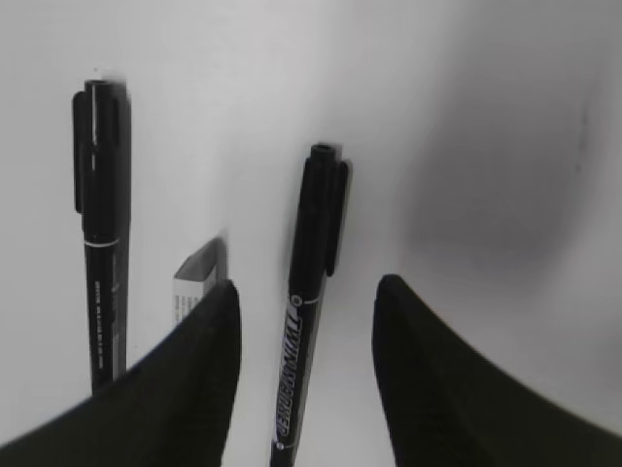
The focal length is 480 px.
From the camera, how far is the eraser at column 198, row 277 in centimeters? Number only.
Answer:
14.4
Could you estimate how far the spot at pixel column 529, row 339 is from the camera in centimeters? Number only.
Answer:
16.1
Of the spot at pixel column 54, row 29 and the spot at pixel column 401, row 401, which has the smaller depth?
Answer:
spot at pixel column 401, row 401
